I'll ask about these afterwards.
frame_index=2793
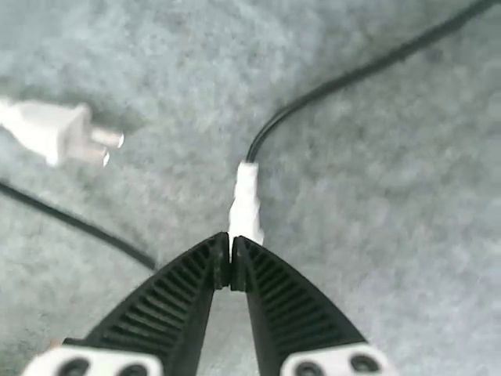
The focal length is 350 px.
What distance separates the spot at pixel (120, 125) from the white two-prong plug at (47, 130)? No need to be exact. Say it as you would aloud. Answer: One inch.
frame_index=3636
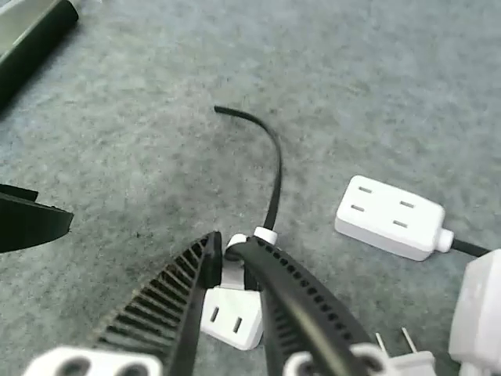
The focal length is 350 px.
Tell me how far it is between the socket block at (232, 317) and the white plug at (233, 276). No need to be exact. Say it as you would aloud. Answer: Two inches.
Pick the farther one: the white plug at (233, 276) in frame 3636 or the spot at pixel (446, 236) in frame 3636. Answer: The spot at pixel (446, 236) in frame 3636.
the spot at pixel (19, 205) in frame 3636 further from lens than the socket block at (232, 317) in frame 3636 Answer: No.
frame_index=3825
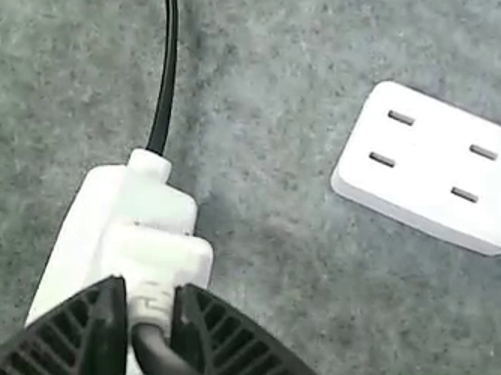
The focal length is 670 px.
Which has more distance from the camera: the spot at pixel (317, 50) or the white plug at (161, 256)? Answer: The spot at pixel (317, 50).
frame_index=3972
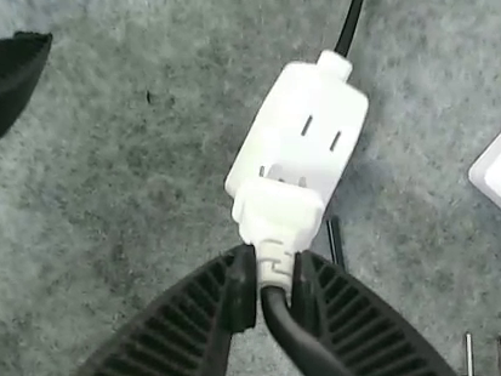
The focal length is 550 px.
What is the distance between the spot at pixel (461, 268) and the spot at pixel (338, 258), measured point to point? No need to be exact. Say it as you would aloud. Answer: Two inches.
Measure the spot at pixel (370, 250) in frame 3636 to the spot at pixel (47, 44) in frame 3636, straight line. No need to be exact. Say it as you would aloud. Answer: Thirteen inches.
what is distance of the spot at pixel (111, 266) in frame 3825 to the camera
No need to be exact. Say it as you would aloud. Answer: Six inches.
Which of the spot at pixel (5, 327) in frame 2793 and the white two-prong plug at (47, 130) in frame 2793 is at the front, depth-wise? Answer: The white two-prong plug at (47, 130) in frame 2793.
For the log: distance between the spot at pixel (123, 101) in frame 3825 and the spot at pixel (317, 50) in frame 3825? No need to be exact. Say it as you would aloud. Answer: Two inches.
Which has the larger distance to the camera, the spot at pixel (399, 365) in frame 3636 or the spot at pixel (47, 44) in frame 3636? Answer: The spot at pixel (47, 44) in frame 3636.
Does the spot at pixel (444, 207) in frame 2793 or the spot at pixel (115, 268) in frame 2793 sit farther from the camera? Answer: The spot at pixel (115, 268) in frame 2793.
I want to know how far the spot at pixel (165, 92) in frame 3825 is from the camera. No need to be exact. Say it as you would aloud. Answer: Eight inches.
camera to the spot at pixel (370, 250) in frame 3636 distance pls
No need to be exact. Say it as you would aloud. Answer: Eight inches.
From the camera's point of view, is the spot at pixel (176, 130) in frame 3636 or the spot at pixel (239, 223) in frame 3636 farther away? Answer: The spot at pixel (176, 130) in frame 3636.
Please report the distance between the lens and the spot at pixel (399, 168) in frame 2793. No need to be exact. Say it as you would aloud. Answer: Six inches.
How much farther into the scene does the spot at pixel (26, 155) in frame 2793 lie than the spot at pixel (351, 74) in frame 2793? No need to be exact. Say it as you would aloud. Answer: One inch.
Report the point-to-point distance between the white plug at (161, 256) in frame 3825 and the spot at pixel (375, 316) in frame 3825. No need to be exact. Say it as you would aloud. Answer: Three inches.
